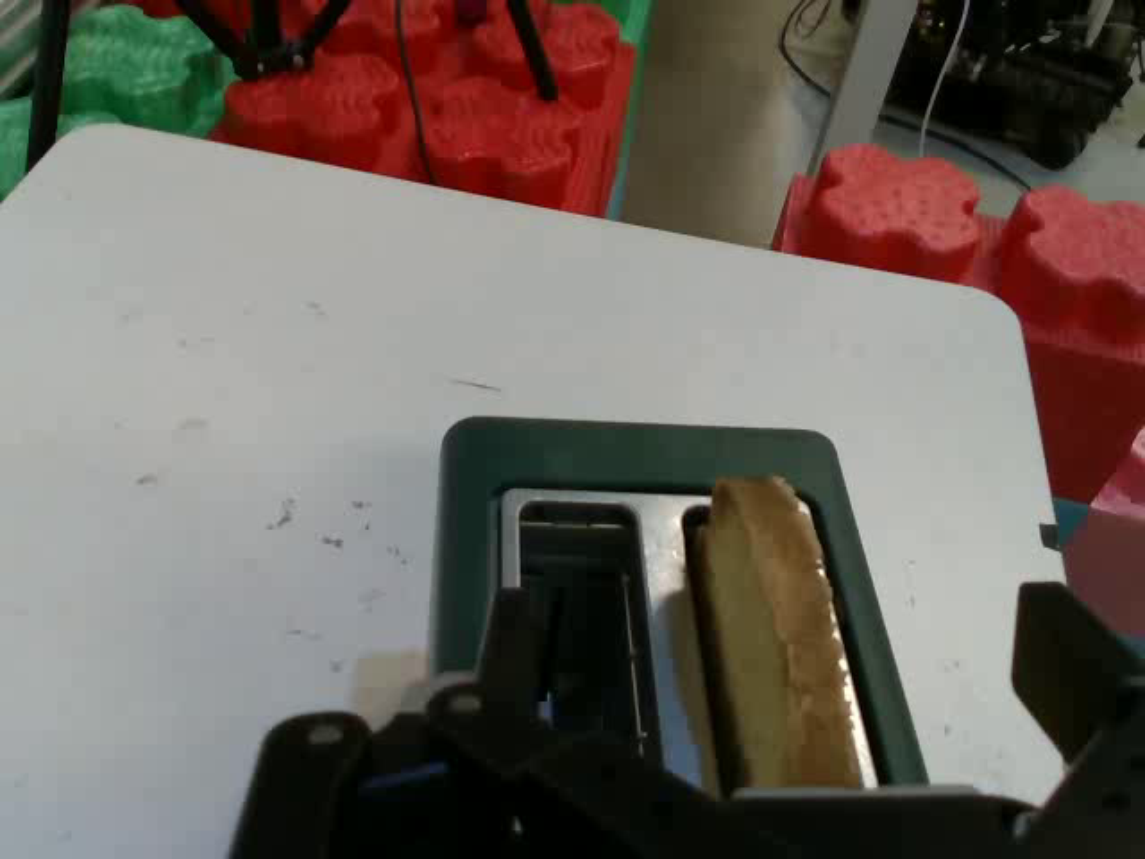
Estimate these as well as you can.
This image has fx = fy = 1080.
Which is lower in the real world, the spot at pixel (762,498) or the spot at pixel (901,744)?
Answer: The spot at pixel (901,744).
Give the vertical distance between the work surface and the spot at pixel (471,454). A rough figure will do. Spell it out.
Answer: One hundred sixty-five millimetres.
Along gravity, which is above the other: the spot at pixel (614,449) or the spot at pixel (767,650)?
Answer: The spot at pixel (767,650).
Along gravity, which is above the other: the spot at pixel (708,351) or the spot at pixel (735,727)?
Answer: The spot at pixel (735,727).
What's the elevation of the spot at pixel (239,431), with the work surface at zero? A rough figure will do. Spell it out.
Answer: Zero millimetres.
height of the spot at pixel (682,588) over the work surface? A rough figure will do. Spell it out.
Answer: One hundred sixty-six millimetres.
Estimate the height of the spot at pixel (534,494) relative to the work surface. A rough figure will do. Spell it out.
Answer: One hundred sixty-seven millimetres.
